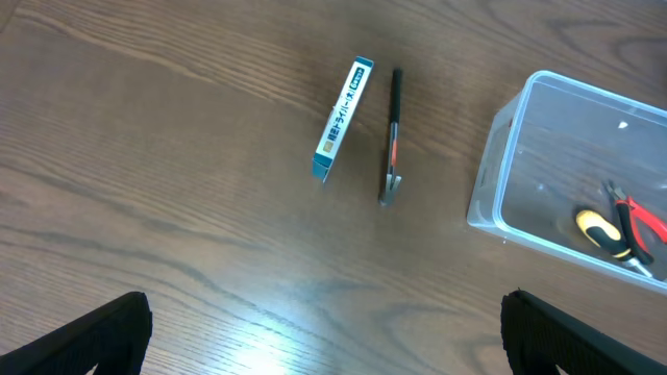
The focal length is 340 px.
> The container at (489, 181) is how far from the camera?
39.3 centimetres
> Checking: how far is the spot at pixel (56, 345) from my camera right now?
6.3 centimetres
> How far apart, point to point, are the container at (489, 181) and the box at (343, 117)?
18.6 centimetres
